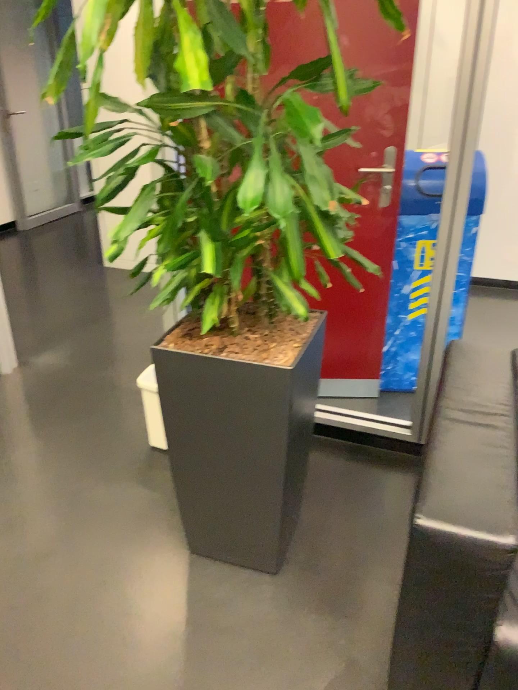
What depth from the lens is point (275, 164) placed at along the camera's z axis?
1.16m

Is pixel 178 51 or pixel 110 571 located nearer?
pixel 178 51

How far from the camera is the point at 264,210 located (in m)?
1.25

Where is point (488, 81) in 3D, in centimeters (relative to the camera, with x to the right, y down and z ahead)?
(141, -157, 353)

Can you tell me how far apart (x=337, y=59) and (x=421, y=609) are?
1.15 meters

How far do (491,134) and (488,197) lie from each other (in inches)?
15.7

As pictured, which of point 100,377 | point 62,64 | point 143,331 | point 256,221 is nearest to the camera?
point 62,64

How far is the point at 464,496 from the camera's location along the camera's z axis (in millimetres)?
1104

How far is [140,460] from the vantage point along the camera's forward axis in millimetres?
2283

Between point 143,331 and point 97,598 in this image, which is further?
point 143,331

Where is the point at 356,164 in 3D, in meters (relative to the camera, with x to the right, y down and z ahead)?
(0.38, -0.68, 2.25)

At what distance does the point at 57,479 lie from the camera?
2170 mm

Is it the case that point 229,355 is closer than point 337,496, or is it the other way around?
point 229,355

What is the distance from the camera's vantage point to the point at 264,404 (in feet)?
4.82

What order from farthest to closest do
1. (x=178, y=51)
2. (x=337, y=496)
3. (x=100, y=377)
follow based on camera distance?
(x=100, y=377) → (x=337, y=496) → (x=178, y=51)

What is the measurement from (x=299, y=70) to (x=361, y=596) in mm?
1455

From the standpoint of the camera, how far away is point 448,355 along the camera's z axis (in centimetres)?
184

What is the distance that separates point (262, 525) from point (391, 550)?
0.46 metres

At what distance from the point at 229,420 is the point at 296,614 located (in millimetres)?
598

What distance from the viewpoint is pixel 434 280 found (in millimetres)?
1989

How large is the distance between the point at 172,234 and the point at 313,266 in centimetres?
47

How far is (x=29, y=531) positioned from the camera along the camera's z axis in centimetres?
193

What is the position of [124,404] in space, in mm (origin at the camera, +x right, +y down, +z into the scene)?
(-615, 308, 2645)
